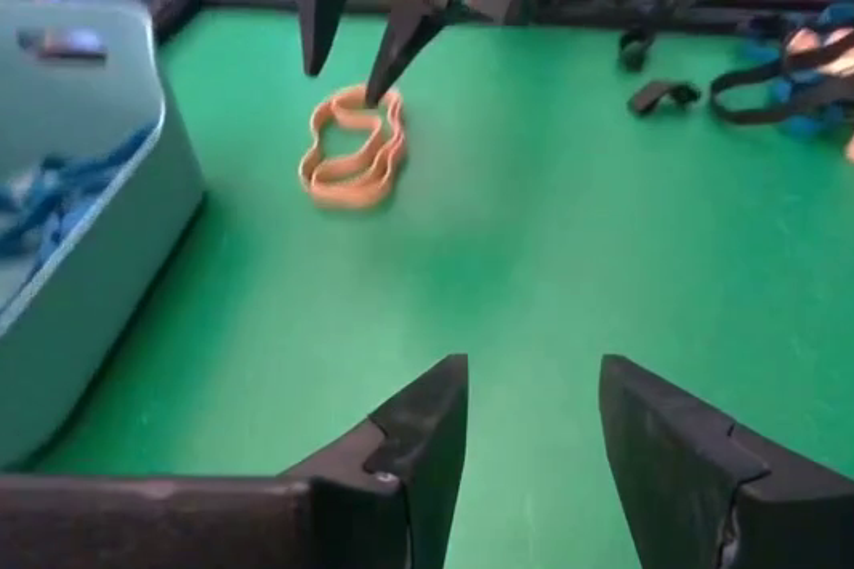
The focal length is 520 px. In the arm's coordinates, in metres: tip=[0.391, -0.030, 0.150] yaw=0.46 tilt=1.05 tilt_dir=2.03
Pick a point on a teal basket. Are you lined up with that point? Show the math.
Teal basket: pixel (69, 90)
Going straight down, the gripper lands at: (513, 563)
Gap right in the image: about -0.292 m
Gap up in the image: about 0.275 m
Image right, in the arm's axes = (cos(yaw), sin(yaw)) = (cos(0.46), sin(0.46)) = (0.896, 0.444)
Image up, in the arm's axes = (-sin(yaw), cos(yaw)) = (-0.444, 0.896)
Move = gap right * image right + gap up * image up = -0.292 * (0.896, 0.444) + 0.275 * (-0.444, 0.896) = (-0.384, 0.117) m
New position = tip + move = (0.391, -0.030) + (-0.384, 0.117) = (0.007, 0.087) m
Length of the move = sqrt((-0.384)^2 + 0.117^2) = 0.401 m
Lined up (within 0.02 m)? 0.401 >= 0.02, so no
